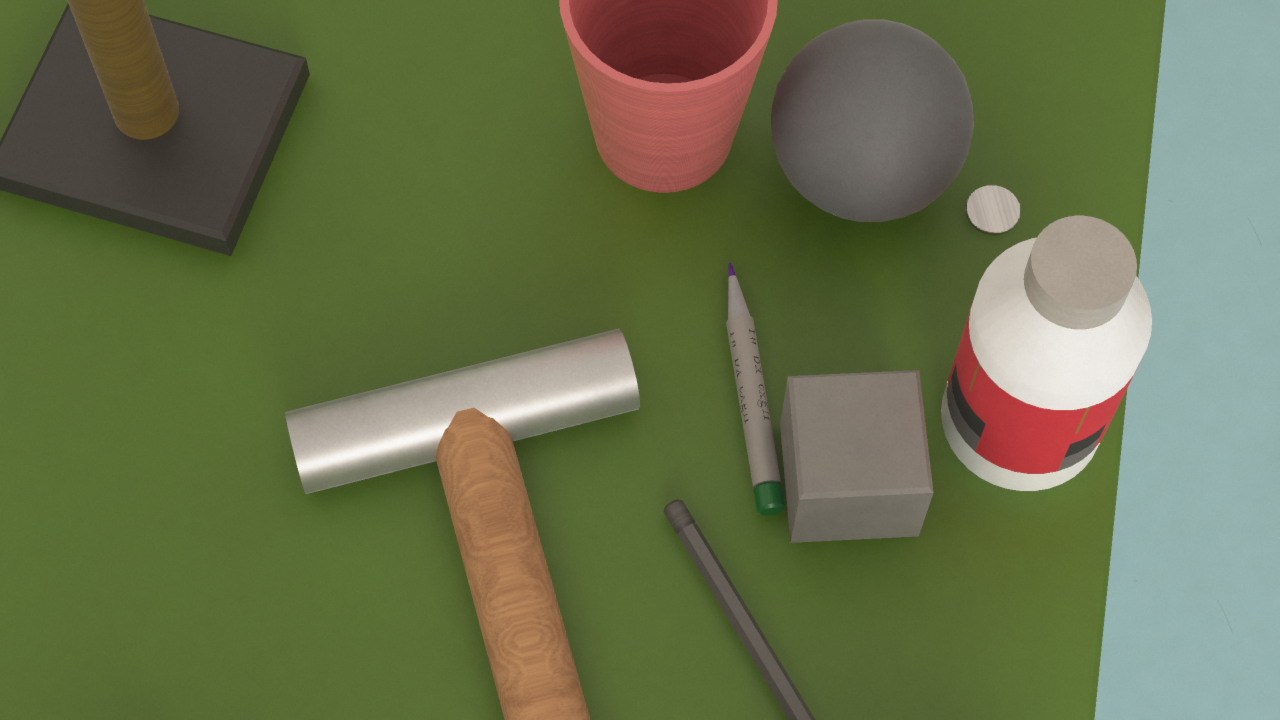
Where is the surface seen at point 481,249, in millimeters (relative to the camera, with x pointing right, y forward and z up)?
(-54, 775, 37)

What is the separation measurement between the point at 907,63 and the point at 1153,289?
2.817ft

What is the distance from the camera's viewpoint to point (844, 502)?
70.0cm

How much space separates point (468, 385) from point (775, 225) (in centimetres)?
12.6

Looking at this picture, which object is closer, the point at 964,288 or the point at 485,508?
the point at 485,508

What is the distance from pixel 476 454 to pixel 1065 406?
0.18 m

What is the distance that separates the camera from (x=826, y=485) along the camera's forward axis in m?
0.70

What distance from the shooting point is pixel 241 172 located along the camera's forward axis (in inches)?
30.28

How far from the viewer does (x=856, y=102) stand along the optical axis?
726 mm

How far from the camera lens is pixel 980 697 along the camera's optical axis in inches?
28.00

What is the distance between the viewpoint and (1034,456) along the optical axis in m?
0.71

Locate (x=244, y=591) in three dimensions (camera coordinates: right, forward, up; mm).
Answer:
(-125, 724, -73)

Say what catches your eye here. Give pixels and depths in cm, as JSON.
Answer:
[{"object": "cup", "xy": [666, 48], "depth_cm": 78.8}, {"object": "coin", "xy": [993, 210], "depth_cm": 78.0}]

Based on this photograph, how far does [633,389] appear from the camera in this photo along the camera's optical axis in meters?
0.73

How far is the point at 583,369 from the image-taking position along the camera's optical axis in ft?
2.39

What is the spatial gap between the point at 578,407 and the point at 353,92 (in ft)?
0.50

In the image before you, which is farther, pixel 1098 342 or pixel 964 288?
pixel 964 288
